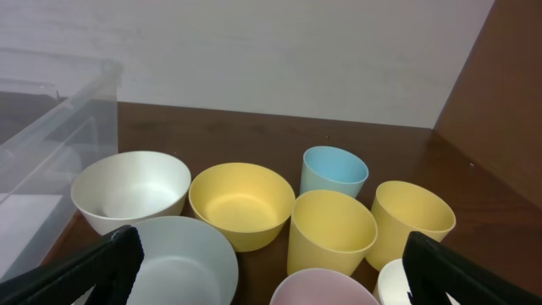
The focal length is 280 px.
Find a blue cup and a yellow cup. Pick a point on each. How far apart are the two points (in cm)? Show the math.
Blue cup: at (335, 170), depth ≈ 35.3 cm
Yellow cup: at (334, 230), depth ≈ 28.3 cm
Offset in the image plane ≈ 5.9 cm
Depth offset = 35.3 − 28.3 = 7.0 cm
Total distance = √(offset in the image plane² + depth offset²) = √(5.9² + 7.0²) = 9.2 cm
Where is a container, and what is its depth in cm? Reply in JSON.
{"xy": [57, 87], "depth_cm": 35.4}
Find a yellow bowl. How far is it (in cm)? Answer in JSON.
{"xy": [241, 196], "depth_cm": 36.6}
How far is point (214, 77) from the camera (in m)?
0.564
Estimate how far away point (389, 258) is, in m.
0.275
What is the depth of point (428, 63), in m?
0.589
